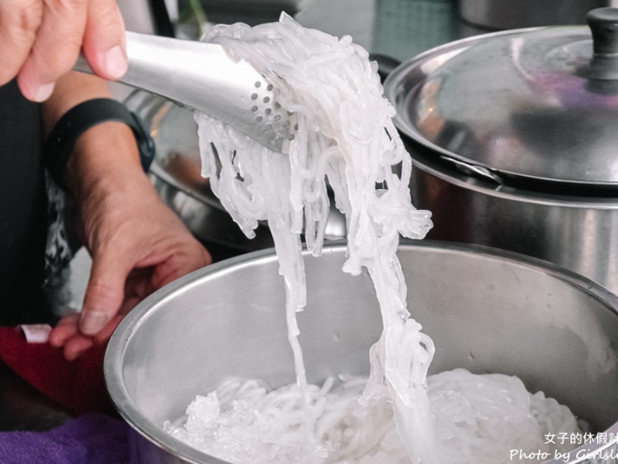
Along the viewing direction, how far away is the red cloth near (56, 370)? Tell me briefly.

91.6 centimetres from the camera.

